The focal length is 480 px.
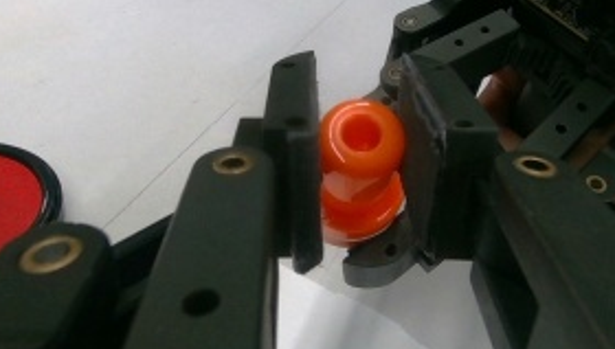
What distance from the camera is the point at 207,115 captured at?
265 mm

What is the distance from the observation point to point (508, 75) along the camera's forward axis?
178 mm

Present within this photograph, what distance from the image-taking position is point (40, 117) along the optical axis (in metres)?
0.237

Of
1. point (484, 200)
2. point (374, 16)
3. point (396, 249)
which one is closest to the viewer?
point (484, 200)

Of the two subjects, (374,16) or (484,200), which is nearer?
(484,200)

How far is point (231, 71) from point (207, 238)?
0.249m

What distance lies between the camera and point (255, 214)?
0.063 metres

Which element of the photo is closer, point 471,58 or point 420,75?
point 420,75

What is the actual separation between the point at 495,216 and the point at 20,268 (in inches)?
2.51

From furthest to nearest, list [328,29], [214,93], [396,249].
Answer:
[328,29] → [214,93] → [396,249]

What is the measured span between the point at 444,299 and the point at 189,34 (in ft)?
0.738

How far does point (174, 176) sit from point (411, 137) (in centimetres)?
16.3

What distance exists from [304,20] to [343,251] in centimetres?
20.1

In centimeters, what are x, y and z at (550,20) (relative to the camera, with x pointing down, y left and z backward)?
(-4.7, -7.4, -13.9)

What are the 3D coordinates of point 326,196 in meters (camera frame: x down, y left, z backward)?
(0.005, -0.004, -0.104)

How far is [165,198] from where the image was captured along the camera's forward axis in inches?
8.79

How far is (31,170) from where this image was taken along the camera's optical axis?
0.664 ft

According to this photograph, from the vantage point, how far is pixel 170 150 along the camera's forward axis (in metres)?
0.243

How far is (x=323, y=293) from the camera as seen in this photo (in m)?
0.209

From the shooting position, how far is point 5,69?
0.253 metres

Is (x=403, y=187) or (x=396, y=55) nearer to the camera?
(x=403, y=187)

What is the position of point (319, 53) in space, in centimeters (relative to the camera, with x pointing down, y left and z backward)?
(-8.5, -0.9, -33.1)
